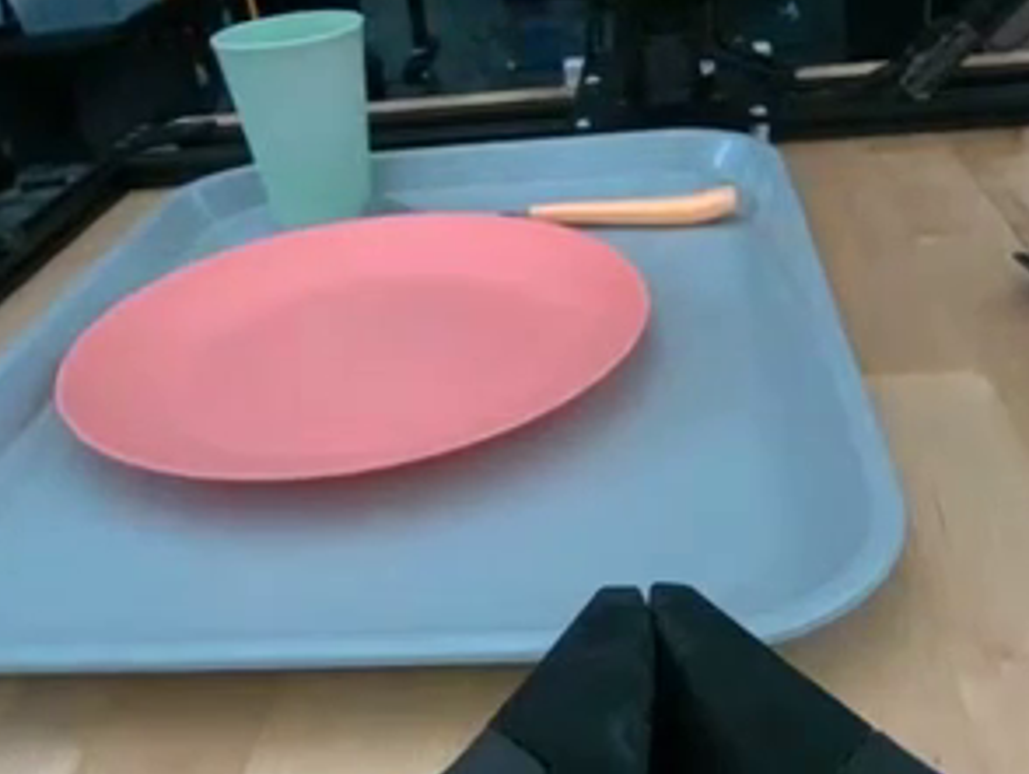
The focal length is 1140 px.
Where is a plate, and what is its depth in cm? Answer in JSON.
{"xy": [372, 341], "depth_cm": 50.1}
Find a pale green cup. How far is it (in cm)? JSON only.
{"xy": [288, 57], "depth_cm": 58.8}
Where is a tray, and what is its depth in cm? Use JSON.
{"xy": [15, 562], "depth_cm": 38.9}
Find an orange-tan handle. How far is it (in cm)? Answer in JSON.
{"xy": [684, 211], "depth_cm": 58.7}
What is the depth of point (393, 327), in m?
0.514
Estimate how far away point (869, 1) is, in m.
1.085
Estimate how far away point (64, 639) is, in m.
0.350
